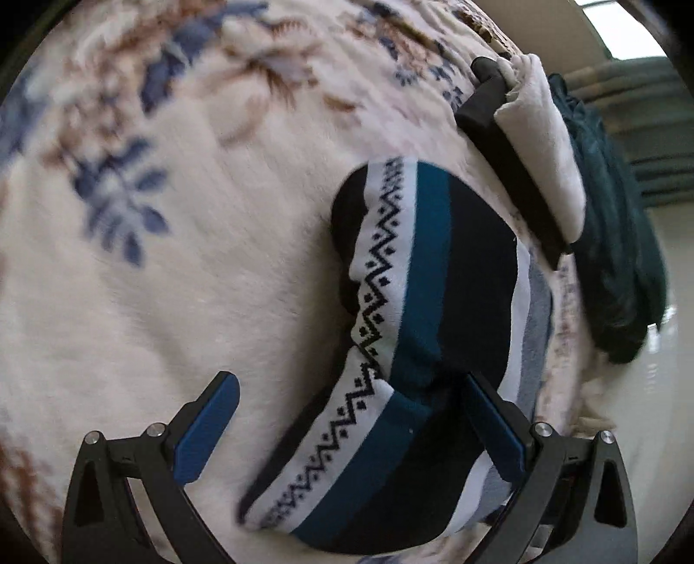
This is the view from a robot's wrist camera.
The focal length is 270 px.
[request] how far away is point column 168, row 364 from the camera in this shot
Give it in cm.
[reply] Approximately 9 centimetres.
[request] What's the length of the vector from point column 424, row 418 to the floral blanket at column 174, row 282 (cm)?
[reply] That's roughly 12 centimetres.
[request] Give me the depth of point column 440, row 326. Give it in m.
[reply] It's 0.10 metres away.
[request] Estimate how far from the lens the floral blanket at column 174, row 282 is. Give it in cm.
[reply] Approximately 10 centimetres.
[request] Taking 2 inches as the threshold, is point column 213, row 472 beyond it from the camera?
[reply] Yes
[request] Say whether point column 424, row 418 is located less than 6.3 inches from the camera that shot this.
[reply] Yes
